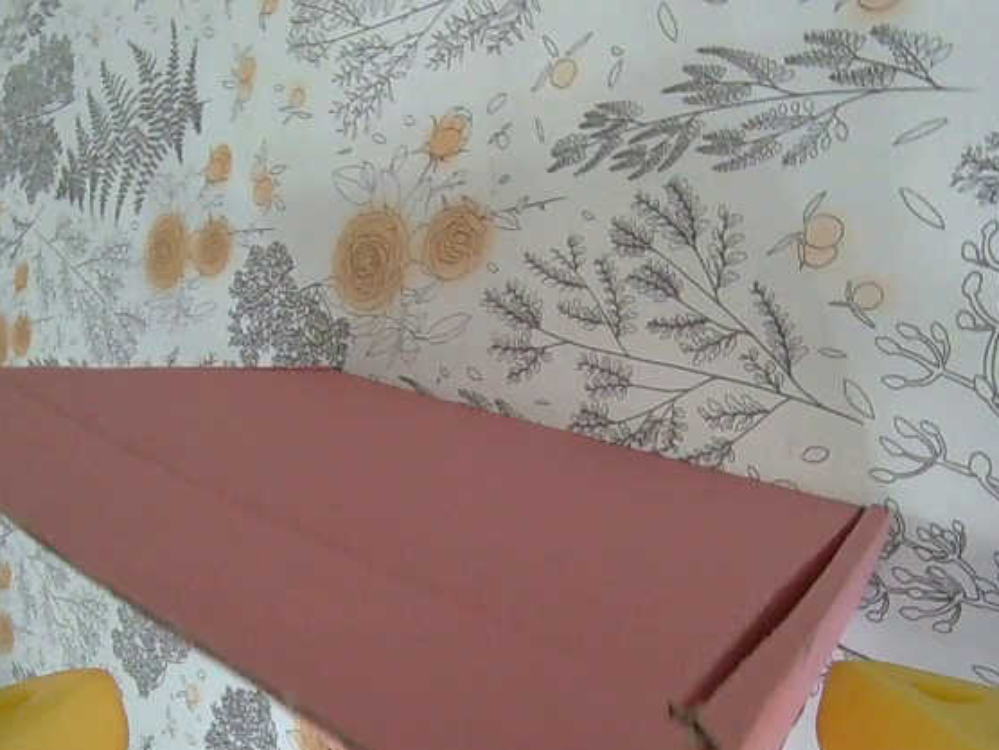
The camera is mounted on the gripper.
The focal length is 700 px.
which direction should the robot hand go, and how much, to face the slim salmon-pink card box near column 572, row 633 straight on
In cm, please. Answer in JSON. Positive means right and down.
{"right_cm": 1.2, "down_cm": -1.5}

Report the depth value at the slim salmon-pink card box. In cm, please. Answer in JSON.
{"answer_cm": 8.2}

